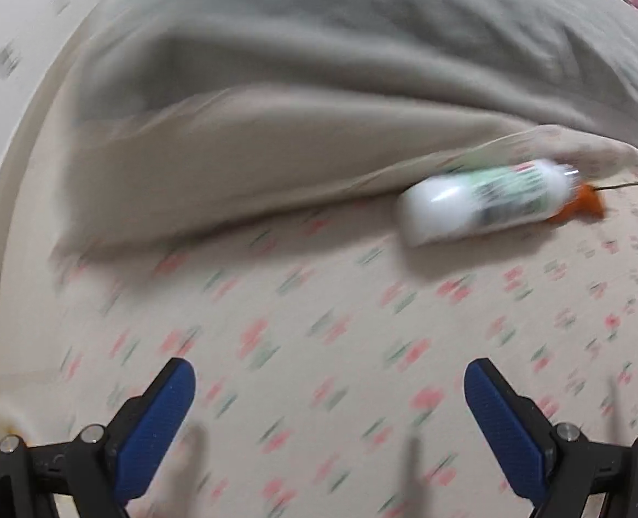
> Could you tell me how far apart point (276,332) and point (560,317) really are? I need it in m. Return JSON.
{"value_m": 0.170}
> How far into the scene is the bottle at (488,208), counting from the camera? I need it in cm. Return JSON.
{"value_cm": 15.4}
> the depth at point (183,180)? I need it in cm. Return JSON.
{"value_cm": 14.3}
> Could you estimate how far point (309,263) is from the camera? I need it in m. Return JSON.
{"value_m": 0.181}
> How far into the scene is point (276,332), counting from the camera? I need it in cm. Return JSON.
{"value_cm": 16.6}
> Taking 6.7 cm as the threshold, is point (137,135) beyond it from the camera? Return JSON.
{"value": true}
